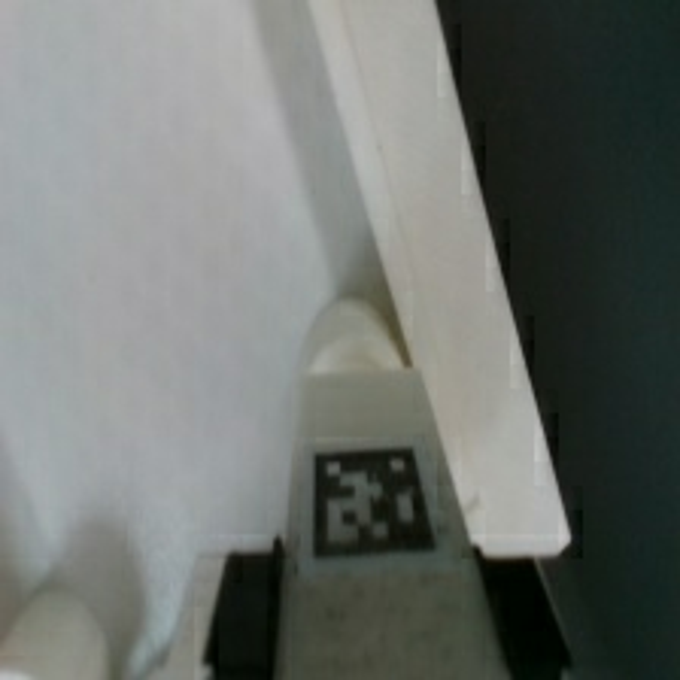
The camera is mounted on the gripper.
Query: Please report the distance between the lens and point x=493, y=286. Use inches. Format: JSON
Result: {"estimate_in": 5.0}
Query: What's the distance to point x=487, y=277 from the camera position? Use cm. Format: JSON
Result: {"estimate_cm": 12.6}
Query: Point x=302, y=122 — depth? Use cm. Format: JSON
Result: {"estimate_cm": 14.3}
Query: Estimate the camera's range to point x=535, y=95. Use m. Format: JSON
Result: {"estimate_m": 0.148}
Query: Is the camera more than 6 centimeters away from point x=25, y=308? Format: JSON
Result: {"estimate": true}
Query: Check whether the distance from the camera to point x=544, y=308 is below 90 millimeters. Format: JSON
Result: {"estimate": false}
